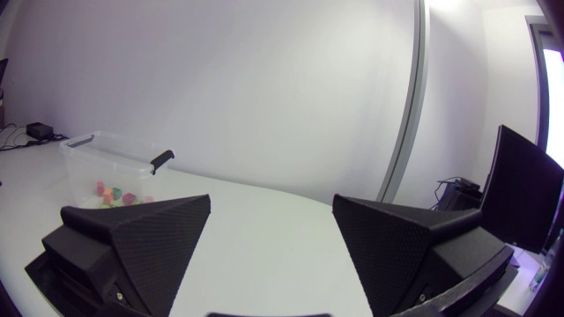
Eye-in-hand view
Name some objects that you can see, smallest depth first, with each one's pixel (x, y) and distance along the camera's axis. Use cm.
colorful small block: [107, 195], 30.3 cm
colorful small block: [129, 198], 31.3 cm

